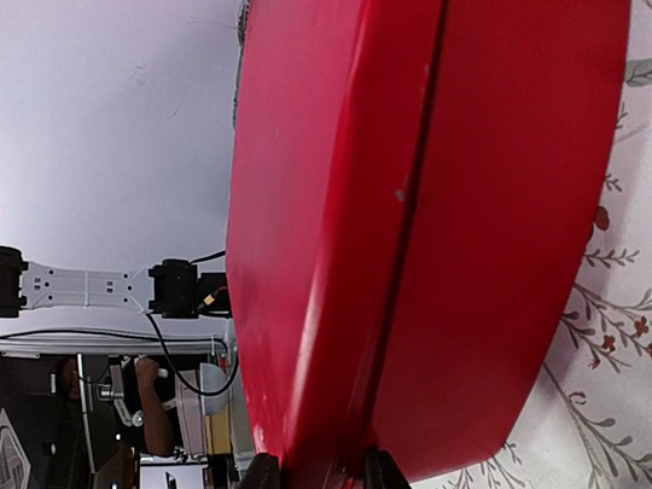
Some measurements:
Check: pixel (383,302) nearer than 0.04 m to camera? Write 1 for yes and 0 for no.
0
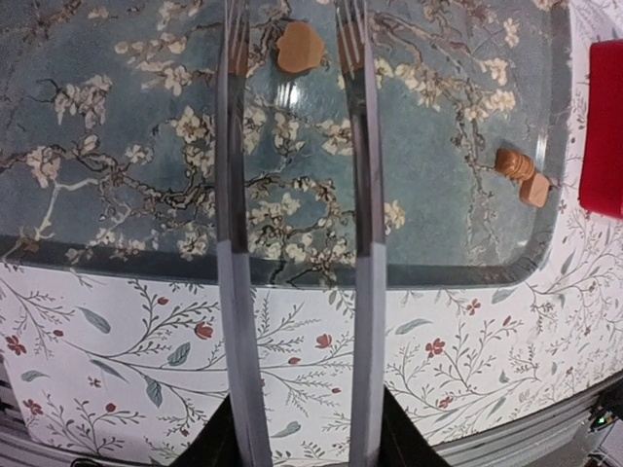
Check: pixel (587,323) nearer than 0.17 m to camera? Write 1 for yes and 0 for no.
0
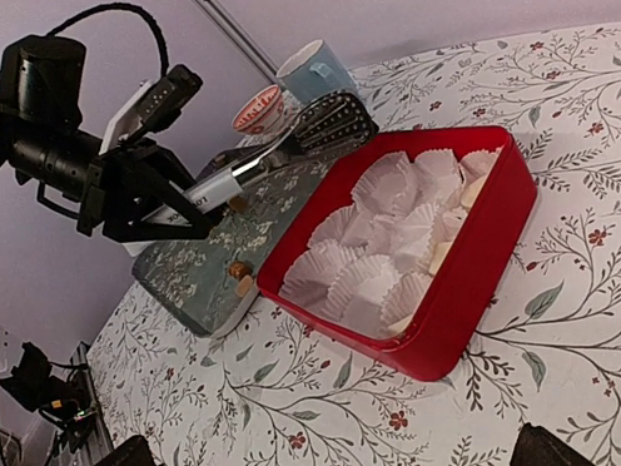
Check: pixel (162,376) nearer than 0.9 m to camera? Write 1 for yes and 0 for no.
1
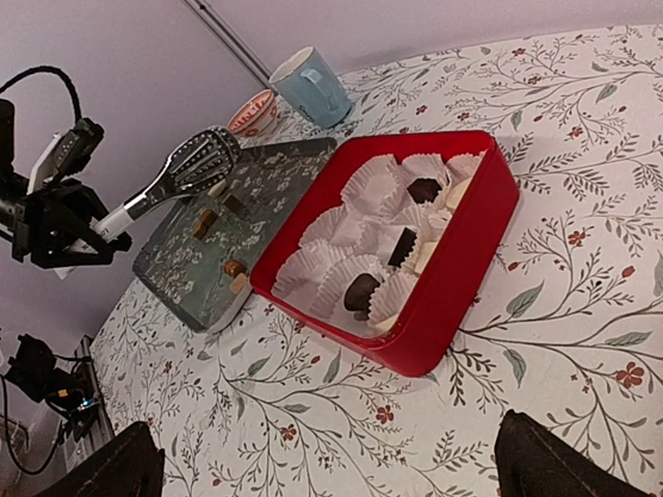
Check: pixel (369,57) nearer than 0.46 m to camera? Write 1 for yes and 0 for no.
0
